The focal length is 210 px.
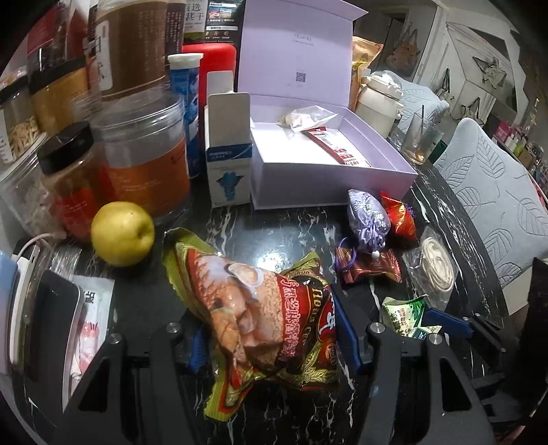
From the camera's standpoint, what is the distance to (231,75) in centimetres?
19.7

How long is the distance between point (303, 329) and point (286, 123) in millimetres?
342

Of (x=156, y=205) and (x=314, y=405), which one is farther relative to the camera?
(x=156, y=205)

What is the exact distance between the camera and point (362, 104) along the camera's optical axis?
0.355m

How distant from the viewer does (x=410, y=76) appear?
1.294 m

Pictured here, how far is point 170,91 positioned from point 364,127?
323mm

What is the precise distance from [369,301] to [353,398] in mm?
91

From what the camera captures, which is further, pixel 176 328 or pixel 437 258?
pixel 437 258

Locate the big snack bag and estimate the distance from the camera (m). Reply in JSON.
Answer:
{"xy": [260, 314], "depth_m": 0.064}

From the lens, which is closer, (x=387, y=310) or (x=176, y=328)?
(x=176, y=328)

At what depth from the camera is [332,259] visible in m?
0.196

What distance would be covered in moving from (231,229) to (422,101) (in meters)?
0.819

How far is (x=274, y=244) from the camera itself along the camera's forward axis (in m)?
0.196

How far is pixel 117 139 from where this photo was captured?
0.362 ft

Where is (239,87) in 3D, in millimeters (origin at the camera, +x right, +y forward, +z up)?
(-56, 292, 243)

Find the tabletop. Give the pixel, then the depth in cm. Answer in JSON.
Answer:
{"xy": [274, 233], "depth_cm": 20.4}

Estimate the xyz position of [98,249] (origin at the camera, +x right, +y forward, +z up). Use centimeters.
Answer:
(-13.5, 12.2, -1.4)

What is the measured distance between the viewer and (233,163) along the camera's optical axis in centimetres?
17.4

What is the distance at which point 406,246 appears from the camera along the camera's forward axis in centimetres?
22.3
